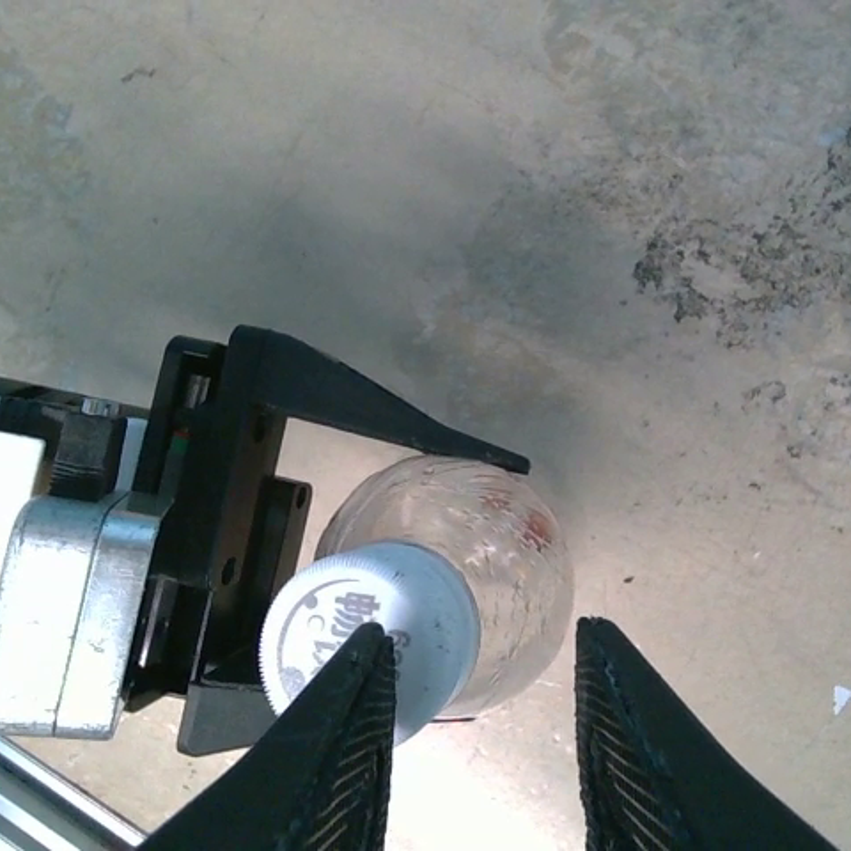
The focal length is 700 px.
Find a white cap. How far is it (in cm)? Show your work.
Location: (399, 585)
Edges: (270, 611), (475, 660)
Apparent span = sqrt((475 - 270)**2 + (660 - 611)**2) = 211 px
Physical span ~ 3.2 cm
Depth = focal length * physical span / apparent span = 700 * 3.2 / 211 = 10.6 cm
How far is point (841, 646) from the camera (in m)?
0.334
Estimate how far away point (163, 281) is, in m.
0.402
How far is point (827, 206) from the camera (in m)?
0.360
